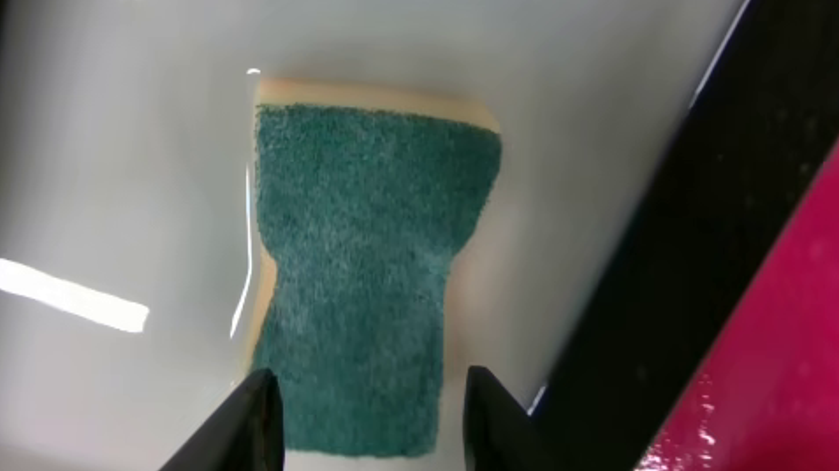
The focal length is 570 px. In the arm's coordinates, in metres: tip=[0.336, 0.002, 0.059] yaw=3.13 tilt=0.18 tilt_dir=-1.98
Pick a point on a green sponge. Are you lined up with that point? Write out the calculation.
Green sponge: at (375, 178)
Going straight down, the gripper lands at: (358, 291)
Gap right in the picture ≈ 0.004 m
Gap up in the picture ≈ 0.028 m
Picture right, in the arm's axes = (cos(yaw), sin(yaw)) = (cos(3.13), sin(3.13)) = (-1.000, 0.012)
Picture up, in the arm's axes = (-sin(yaw), cos(yaw)) = (-0.012, -1.000)
Move = gap right * picture right + gap up * picture up = 0.004 * (-1.000, 0.012) + 0.028 * (-0.012, -1.000) = (-0.004, -0.028) m
New position = tip + move = (0.336, 0.002) + (-0.004, -0.028) = (0.332, -0.026) m
Distance to move = sqrt((-0.004)^2 + (-0.028)^2) = 0.028 m
Lined up (within 0.02 m)? 0.028 >= 0.02, so no
